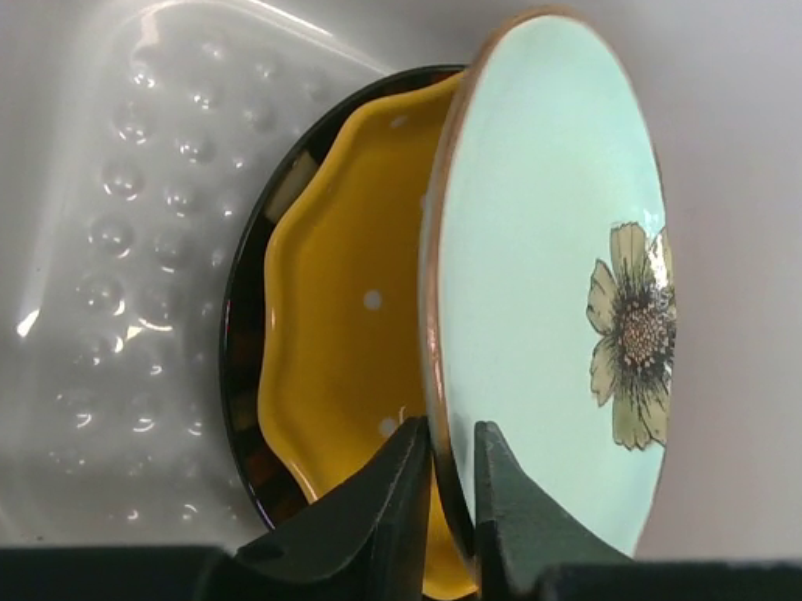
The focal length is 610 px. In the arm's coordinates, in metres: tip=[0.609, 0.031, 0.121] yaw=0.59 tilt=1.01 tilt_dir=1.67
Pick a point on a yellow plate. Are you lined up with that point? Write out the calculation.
Yellow plate: pixel (339, 387)
Where the gripper would land if lowered straight down: (341, 405)
Offset right in the image ~ 0.000 m
Offset up in the image ~ 0.006 m
Image right, in the arm's axes = (cos(yaw), sin(yaw)) = (cos(0.59), sin(0.59)) = (0.831, 0.556)
Image up, in the arm's axes = (-sin(yaw), cos(yaw)) = (-0.556, 0.831)
Move = offset right * image right + offset up * image up = 0.000 * (0.831, 0.556) + 0.006 * (-0.556, 0.831) = (-0.003, 0.005) m
Goal = tip + move = (0.609, 0.031) + (-0.003, 0.005) = (0.606, 0.036) m
Length of the move = sqrt((-0.003)**2 + 0.005**2) = 0.006 m
Lined up (within 0.02 m)? 0.006 < 0.02, so yes
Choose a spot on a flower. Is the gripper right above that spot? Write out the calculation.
Flower: pixel (633, 302)
Where the gripper would land if lowered straight down: (341, 405)
Offset right in the image ~ 0.107 m
Offset up in the image ~ 0.036 m
Image right, in the arm's axes = (cos(yaw), sin(yaw)) = (cos(0.59), sin(0.59)) = (0.831, 0.556)
Image up, in the arm's axes = (-sin(yaw), cos(yaw)) = (-0.556, 0.831)
Move = offset right * image right + offset up * image up = 0.107 * (0.831, 0.556) + 0.036 * (-0.556, 0.831) = (0.069, 0.089) m
Goal = tip + move = (0.609, 0.031) + (0.069, 0.089) = (0.678, 0.120) m
Length of the move = sqrt(0.069**2 + 0.089**2) = 0.113 m
Lined up (within 0.02 m)? 0.113 >= 0.02, so no
